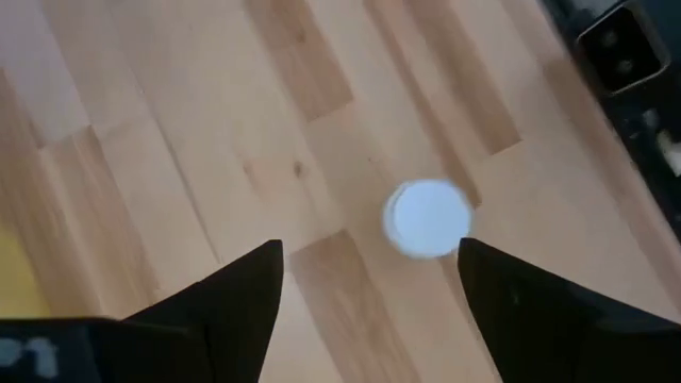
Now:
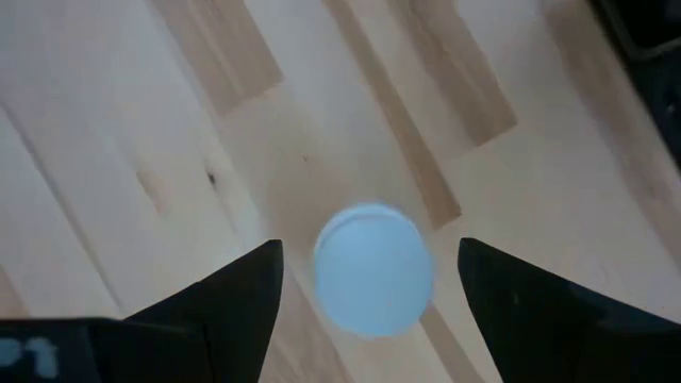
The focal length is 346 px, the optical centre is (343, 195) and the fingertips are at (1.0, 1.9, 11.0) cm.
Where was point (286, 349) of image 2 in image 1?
[346, 301]
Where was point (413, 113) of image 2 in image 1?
[446, 130]
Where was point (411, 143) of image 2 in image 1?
[445, 151]
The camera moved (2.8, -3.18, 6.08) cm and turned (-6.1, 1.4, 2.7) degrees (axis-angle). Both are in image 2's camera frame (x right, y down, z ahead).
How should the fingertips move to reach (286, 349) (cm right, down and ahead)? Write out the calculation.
Match in image 1: (346, 301)
Lens distortion: small
Corrected for the turn = (346, 301) rotated by (6.1, -1.4, -2.7) degrees = (342, 262)
Disparity in y = 262 - 349 = -87 px
Pixels from centre = 262 - 195 = 67 px
Depth = (focal length × move down - pixels from centre × move ahead) / disparity = (346 × (-3.18) - 67 × 6.08) / (-87) = (-1100.28 - 407.36) / (-87) = -1507.64 / (-87) = 17.3 cm
Right of the camera = (x - centre x) × depth / focal length = (286 - 343) × 17.3 / 346 = -2.9 cm
Down from the camera = (y - centre y) × depth / focal length = (349 - 195) × 17.3 / 346 = 7.7 cm
Offset = (right, down, depth) - fingertips = (-2.9, 7.7, 17.3) - (1.0, 1.9, 11.0) = (-3.9, 5.8, 6.3) cm
Between the fingers? no
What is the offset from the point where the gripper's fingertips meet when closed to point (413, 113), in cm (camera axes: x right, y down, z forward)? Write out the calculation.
Match in image 1: (446, 130)
Lens distortion: small
Corrected for the turn = (446, 130) rotated by (6.1, -1.4, -2.7) degrees = (435, 87)
Disparity in y = 87 - 113 = -26 px
Pixels from centre = 87 - 195 = -108 px
Depth = (focal length × move down - pixels from centre × move ahead) / disparity = (346 × (-3.18) - (-108) × 6.08) / (-26) = (-1100.28 - (-656.64)) / (-26) = -443.64 / (-26) = 17.1 cm
Right of the camera = (x - centre x) × depth / focal length = (413 - 343) × 17.1 / 346 = 3.5 cm
Down from the camera = (y - centre y) × depth / focal length = (113 - 195) × 17.1 / 346 = -4.1 cm
Offset = (right, down, depth) - fingertips = (3.5, -4.1, 17.1) - (1.0, 1.9, 11.0) = (2.5, -6.0, 6.1) cm
Between the fingers? no
